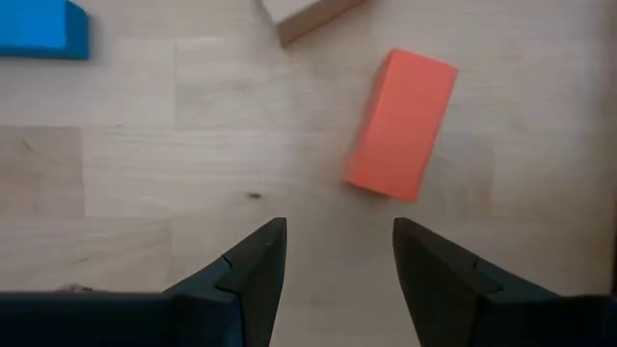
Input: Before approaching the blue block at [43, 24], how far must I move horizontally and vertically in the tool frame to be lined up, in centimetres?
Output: Left 13.7 cm, up 7.1 cm.
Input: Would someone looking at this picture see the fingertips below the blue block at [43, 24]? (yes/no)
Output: Yes.
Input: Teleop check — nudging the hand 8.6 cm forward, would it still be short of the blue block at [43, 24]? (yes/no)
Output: No.
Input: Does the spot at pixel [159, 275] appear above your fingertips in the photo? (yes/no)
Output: No.
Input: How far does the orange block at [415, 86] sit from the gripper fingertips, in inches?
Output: 2.8 in.
